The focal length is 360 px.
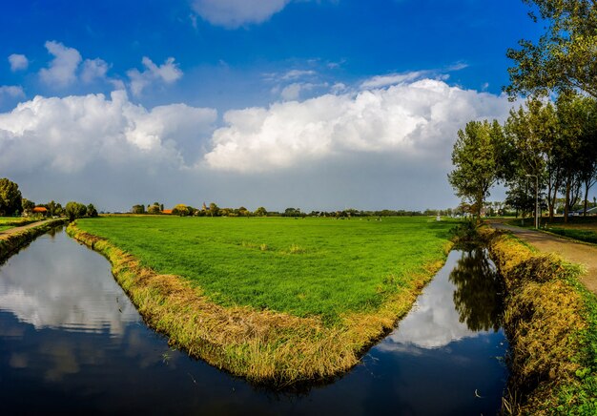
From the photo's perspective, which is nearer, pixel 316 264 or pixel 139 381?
pixel 139 381

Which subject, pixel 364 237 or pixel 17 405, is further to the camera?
pixel 364 237

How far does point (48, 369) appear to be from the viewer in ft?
40.4

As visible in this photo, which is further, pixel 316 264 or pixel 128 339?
pixel 316 264

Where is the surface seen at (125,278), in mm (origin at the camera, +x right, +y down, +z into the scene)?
(-11948, 4838, 24672)

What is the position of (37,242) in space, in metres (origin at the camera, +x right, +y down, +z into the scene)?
(-39.63, 5.29, 54.31)

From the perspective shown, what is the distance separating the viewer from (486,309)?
20.0 meters

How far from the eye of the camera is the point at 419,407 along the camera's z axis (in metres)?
10.1

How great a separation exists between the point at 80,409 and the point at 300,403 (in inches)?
242

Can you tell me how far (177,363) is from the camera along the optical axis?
12.6 meters

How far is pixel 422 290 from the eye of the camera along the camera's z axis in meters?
23.6

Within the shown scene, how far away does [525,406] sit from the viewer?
8305 mm

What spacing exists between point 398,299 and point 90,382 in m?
13.8

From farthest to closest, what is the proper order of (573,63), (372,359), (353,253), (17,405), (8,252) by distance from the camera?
(8,252) > (353,253) > (573,63) > (372,359) > (17,405)

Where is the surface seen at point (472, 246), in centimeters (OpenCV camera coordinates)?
(2375, 527, 4878)

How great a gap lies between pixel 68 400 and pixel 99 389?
0.84m

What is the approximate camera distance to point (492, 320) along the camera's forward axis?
59.3 ft

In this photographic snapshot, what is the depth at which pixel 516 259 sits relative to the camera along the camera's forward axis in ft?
83.9

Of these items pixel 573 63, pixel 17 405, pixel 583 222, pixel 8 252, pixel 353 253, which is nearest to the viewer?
pixel 17 405

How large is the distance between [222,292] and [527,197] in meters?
81.8

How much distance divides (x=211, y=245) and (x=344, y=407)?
30.7m

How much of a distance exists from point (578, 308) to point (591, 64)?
804 inches

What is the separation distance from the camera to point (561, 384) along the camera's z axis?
8258mm
